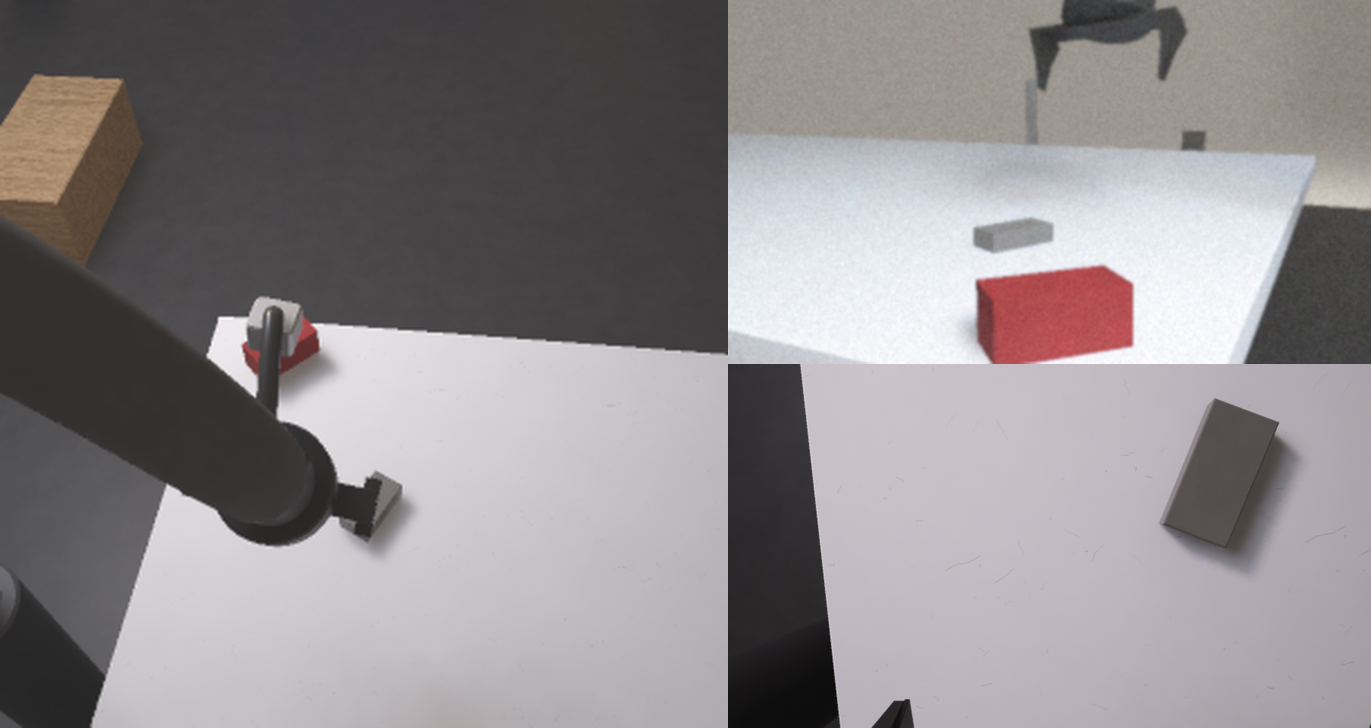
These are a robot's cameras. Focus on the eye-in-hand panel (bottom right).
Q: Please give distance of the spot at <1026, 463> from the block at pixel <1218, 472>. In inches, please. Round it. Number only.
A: 4
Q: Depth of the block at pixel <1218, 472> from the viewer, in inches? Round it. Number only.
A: 9
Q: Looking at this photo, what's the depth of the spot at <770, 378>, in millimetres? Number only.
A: 1043
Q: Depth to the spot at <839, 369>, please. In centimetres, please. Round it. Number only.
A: 26
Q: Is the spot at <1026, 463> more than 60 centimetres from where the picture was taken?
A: no
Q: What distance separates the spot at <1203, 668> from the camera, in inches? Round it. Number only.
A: 10
